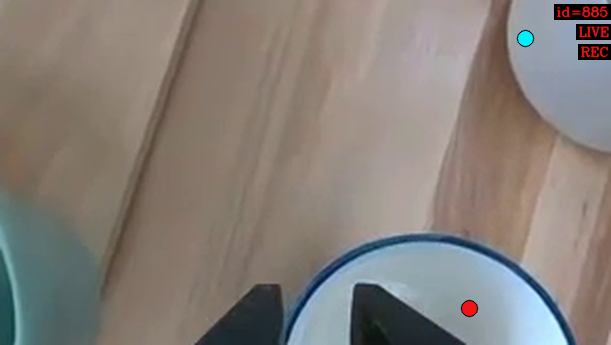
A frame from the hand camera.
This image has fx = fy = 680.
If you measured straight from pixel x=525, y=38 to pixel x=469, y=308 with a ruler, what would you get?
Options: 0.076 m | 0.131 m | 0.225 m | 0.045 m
0.131 m
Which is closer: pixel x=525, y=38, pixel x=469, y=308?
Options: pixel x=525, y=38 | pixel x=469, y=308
pixel x=469, y=308
